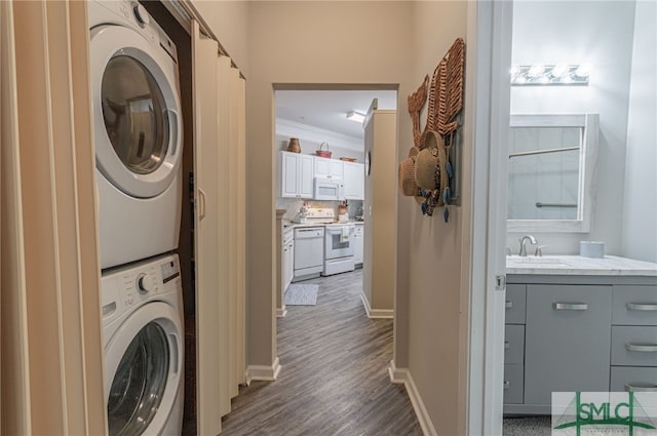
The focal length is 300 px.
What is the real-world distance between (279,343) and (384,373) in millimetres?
963

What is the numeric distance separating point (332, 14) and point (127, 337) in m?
2.17

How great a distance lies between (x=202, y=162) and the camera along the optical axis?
1415 mm

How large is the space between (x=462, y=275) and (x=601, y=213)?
1.62 metres

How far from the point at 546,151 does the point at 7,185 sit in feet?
8.49

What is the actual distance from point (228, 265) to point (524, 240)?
75.3 inches

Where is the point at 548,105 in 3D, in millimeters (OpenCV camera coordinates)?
(1503, -771, 2043)

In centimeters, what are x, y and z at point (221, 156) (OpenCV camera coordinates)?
(-56, -32, 157)

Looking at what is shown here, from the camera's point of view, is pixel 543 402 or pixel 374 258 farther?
pixel 374 258

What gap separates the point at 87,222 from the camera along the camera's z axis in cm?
71

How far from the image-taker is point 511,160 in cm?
206

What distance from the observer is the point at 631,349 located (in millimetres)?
1568

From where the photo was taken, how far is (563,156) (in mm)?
2043

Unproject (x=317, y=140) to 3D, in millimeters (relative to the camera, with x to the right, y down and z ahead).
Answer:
(-209, -1512, 5801)

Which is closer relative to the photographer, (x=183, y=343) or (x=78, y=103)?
(x=78, y=103)

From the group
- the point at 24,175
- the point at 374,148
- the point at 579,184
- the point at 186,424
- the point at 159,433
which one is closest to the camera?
the point at 24,175

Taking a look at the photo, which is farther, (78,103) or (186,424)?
(186,424)

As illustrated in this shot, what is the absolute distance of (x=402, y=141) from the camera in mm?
2023

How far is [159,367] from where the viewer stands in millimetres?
1270

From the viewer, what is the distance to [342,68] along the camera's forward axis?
2047 millimetres

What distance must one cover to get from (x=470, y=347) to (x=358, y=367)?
4.50 ft

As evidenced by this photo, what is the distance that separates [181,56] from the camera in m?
1.73

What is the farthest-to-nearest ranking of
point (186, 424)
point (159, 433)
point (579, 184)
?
1. point (579, 184)
2. point (186, 424)
3. point (159, 433)
